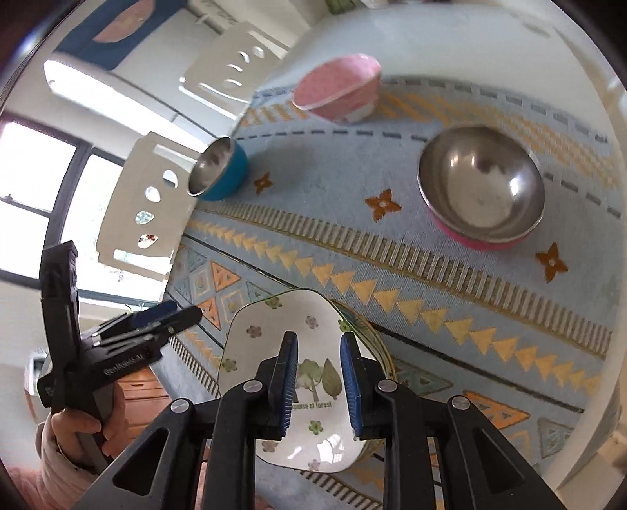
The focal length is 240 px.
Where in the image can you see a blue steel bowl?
(220,172)

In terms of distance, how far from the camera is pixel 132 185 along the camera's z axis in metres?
0.449

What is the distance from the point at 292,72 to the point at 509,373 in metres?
0.662

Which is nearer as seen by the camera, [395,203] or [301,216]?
[395,203]

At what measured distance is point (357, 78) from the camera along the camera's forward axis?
0.279 m

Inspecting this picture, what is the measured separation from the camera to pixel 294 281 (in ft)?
0.960

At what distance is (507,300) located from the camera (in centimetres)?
17.5

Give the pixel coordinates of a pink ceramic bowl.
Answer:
[336,90]

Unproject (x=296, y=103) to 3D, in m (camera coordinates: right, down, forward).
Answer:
(-0.028, -0.243, 0.276)

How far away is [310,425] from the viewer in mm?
221

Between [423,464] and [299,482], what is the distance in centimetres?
30.1

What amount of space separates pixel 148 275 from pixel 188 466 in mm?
641

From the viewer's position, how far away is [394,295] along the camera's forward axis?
23.2 cm

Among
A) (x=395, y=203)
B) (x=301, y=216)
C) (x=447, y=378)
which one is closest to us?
(x=447, y=378)

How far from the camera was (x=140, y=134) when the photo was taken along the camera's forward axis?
0.998 metres

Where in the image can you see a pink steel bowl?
(482, 195)

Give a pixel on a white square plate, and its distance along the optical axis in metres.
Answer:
(274,325), 0.258 metres

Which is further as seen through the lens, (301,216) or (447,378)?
(301,216)

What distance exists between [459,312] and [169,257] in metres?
0.656

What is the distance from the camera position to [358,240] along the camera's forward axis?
10.33 inches

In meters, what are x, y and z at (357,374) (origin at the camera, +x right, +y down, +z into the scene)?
(0.015, 0.035, 0.081)
